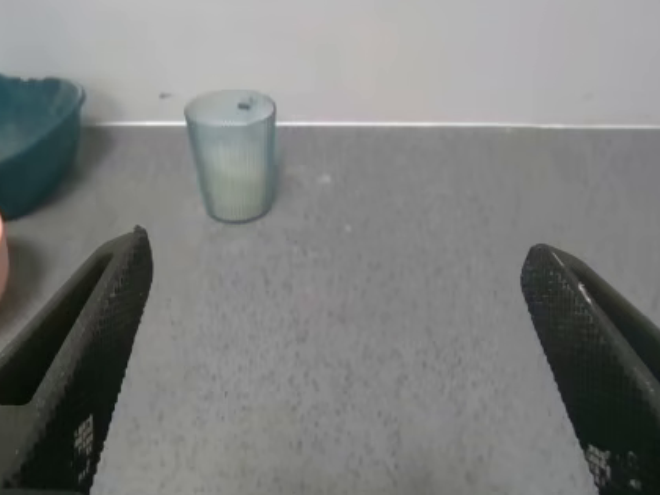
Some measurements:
If I'm looking through this camera, how far away is the ribbed pale blue-green cup (inches)? Number only. 19.4
Can you estimate how wide the ribbed pale blue-green cup actually is (inches)? Number only. 3.0
